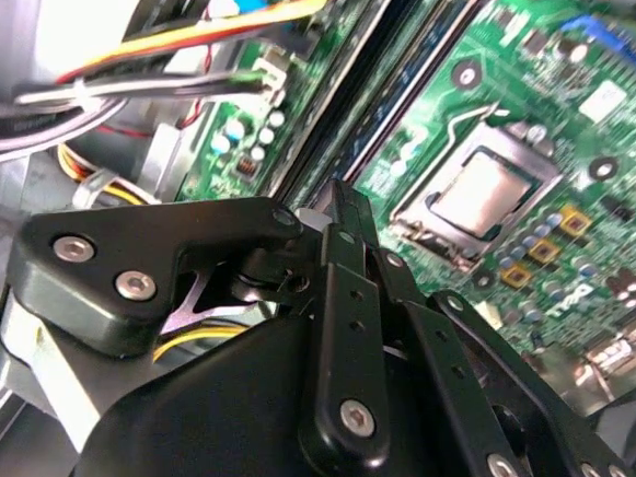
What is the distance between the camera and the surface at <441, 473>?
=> 2.8 inches
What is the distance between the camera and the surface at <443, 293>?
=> 5.0 inches
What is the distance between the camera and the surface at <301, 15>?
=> 5.2 inches
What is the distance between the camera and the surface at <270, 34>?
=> 5.1 inches
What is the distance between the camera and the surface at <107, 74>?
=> 5.1 inches
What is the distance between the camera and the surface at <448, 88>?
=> 6.8 inches
